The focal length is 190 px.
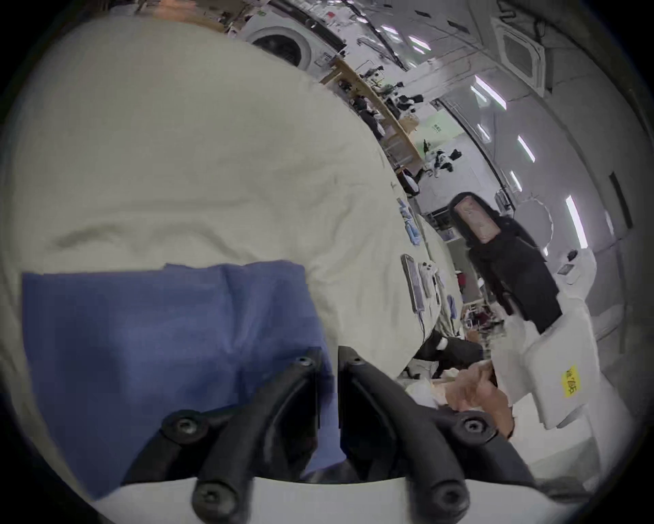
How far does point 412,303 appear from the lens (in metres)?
0.460

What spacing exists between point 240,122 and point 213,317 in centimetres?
26.8

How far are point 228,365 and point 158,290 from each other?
0.072 meters

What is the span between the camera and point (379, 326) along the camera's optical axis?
30.6 cm

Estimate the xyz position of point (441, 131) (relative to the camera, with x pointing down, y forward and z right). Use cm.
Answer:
(-327.1, 357.8, 284.7)

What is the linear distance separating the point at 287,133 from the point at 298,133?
0.038 meters

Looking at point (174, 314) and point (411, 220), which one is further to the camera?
point (411, 220)

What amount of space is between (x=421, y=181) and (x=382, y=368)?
5007mm

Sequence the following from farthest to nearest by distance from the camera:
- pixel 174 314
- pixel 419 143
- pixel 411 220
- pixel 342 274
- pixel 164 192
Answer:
1. pixel 419 143
2. pixel 411 220
3. pixel 342 274
4. pixel 164 192
5. pixel 174 314

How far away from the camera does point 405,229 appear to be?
2.137 feet

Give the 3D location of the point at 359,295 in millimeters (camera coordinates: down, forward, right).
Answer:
(51, 290, 49)

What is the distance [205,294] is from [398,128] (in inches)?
76.80

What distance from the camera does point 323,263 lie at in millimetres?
252

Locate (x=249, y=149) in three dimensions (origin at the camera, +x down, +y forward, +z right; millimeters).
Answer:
(-150, 217, -104)

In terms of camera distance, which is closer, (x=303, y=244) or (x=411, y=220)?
(x=303, y=244)

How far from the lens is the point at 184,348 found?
9.7cm

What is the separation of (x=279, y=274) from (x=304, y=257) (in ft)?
0.187

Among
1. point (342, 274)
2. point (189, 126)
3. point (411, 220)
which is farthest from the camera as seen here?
point (411, 220)

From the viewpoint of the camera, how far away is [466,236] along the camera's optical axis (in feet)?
0.433

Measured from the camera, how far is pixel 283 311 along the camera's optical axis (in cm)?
15.9

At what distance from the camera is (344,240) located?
0.307 meters

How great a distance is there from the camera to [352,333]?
25.0 centimetres
